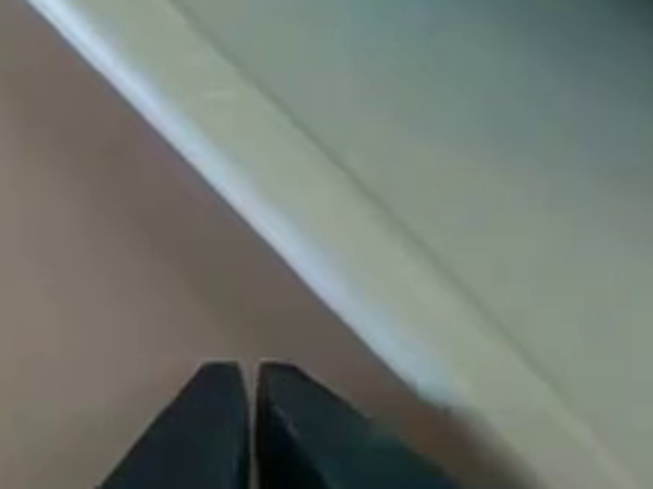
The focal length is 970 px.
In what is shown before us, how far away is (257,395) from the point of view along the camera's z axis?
99 millimetres

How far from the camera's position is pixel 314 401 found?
9.4 cm

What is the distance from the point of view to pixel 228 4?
0.396 ft

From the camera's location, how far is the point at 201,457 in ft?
0.26

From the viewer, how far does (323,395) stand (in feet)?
0.32

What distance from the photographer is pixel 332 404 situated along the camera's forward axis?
9.4cm
